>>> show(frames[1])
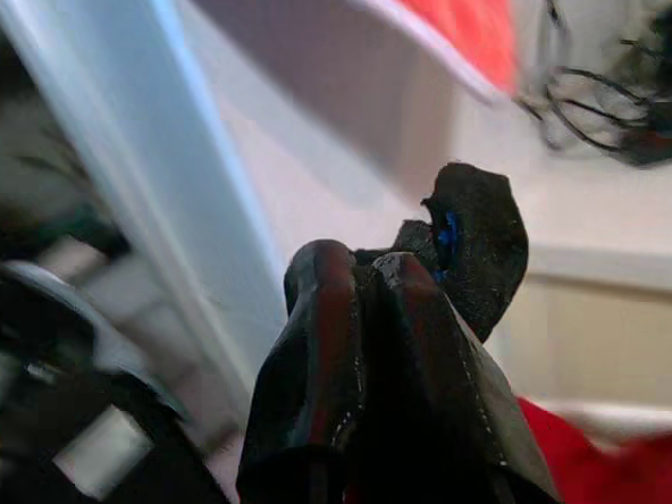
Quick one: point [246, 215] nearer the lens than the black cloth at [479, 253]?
nope
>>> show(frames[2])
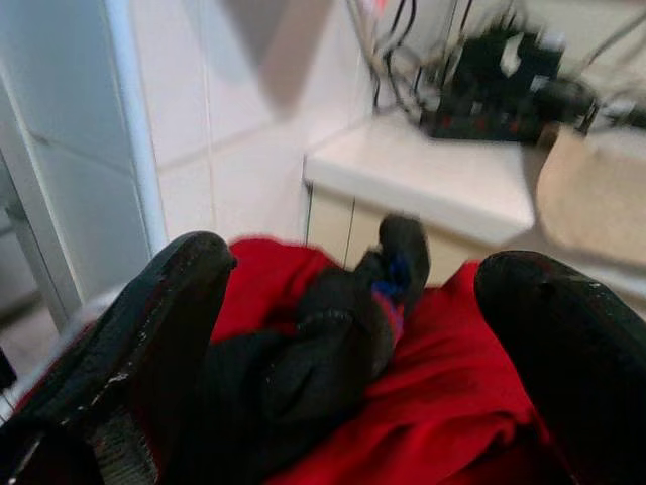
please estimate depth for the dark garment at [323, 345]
Close to 135 millimeters.
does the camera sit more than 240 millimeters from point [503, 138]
yep
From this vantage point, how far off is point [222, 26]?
Roughly 293 millimeters from the viewpoint.
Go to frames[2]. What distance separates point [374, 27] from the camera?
Somewhere near 505 millimeters.
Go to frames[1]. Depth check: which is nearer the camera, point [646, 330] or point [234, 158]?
Point [234, 158] is closer to the camera.
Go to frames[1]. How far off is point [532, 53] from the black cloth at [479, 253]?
About 468 millimeters apart.
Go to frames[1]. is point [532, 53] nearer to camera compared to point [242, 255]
nope
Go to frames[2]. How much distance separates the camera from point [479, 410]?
Point [479, 410] sits about 134 millimeters away.
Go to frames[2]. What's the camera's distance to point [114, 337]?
Its depth is about 61 millimeters.
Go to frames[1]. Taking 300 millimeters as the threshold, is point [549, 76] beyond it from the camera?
yep
